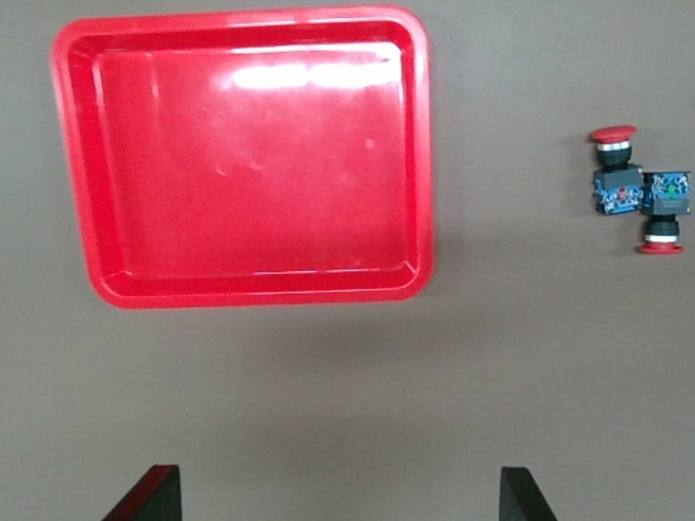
what's the in-plane offset to the red buttons @ (617, 171) from the tool tip's line
230 millimetres to the right, then 127 millimetres up.
gripper pushed 700 millimetres where it points... still short of the red buttons @ (617, 171)? Write 1 for yes and 0 for no.
0
The red tray @ (241, 21), left or right of the fingertips, and how much?
106 millimetres to the left.
How far forward until the jaws are level with the red tray @ (241, 21)?
321 millimetres.
